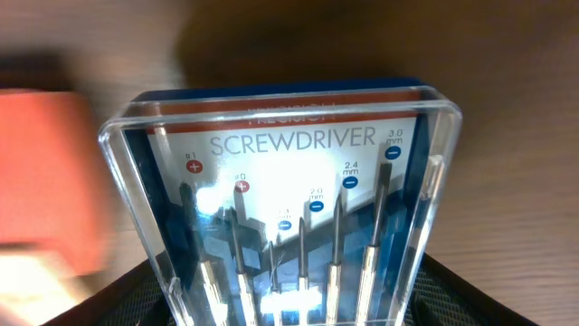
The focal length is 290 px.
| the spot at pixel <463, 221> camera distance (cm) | 10.7 |
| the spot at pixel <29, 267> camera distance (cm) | 10.9 |
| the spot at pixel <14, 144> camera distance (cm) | 8.2 |
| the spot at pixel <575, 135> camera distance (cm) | 8.6 |
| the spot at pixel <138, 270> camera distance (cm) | 7.7 |
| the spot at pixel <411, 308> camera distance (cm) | 9.0 |
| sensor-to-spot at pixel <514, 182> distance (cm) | 9.7 |
